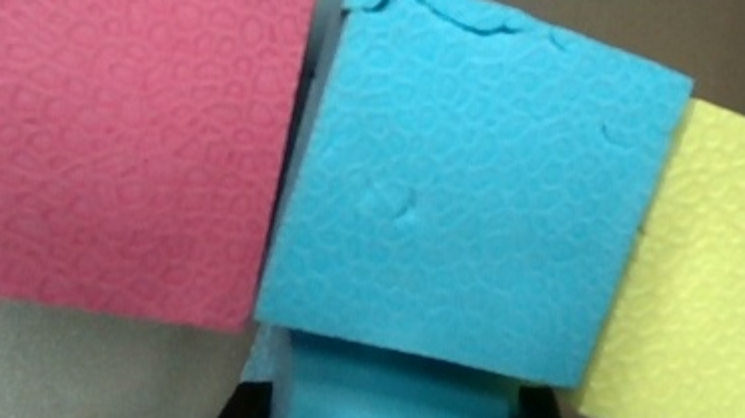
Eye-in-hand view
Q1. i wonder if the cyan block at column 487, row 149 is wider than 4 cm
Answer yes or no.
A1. Yes.

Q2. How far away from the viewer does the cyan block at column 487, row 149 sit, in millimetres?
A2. About 124 mm from the camera.

